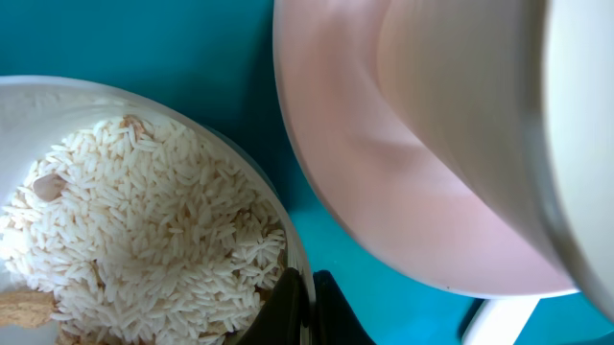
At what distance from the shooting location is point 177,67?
10.5 centimetres

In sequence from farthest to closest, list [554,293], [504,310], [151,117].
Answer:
[504,310] → [151,117] → [554,293]

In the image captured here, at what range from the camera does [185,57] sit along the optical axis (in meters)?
0.104

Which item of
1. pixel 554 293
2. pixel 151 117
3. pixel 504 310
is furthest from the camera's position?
pixel 504 310

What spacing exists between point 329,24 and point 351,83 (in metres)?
0.020

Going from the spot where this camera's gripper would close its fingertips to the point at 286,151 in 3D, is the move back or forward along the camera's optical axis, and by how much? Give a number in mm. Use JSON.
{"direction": "forward", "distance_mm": 19}

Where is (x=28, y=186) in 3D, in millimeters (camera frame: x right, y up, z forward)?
(-94, -4, 104)

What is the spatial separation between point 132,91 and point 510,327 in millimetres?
175

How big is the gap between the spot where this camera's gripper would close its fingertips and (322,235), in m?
0.031

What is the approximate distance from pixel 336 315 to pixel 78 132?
0.325 feet

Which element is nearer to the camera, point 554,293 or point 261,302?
point 554,293

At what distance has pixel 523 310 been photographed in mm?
129

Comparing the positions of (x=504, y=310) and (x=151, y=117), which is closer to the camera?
(x=151, y=117)

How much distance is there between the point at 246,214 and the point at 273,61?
0.170 ft

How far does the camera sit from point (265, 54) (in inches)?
4.12

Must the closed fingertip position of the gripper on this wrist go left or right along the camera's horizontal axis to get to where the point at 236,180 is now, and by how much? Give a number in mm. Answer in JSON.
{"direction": "left", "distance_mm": 23}

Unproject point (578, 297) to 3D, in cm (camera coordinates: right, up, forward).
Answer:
(12.0, -5.5, 13.7)

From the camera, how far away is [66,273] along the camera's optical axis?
0.348 feet

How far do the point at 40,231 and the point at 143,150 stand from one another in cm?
4.6

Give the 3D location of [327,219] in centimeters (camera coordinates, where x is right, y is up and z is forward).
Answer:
(0.8, -1.8, 12.3)

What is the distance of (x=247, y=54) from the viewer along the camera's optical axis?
104 mm

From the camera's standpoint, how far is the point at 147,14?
100mm

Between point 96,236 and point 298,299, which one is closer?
point 298,299

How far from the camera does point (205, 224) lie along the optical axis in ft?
0.349

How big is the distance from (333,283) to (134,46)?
0.098 m

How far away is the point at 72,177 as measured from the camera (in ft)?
0.340

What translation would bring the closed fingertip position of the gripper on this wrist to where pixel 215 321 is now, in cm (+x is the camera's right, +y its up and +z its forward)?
(-3.2, -1.9, 1.5)
